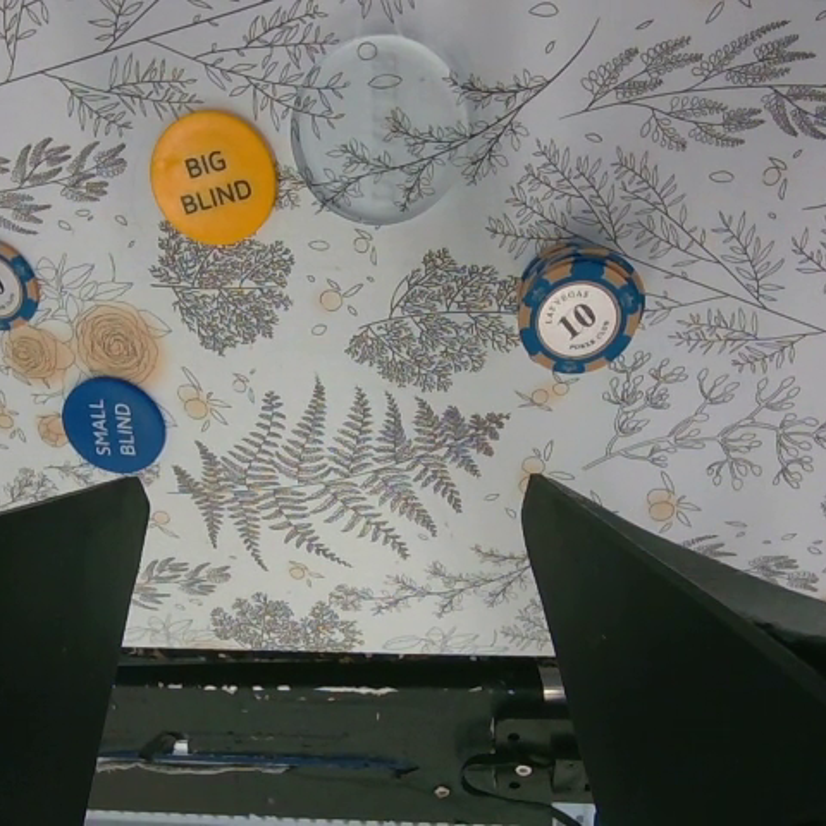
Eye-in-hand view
the blue chip at <112, 420> aperture needed ... 1.9 in
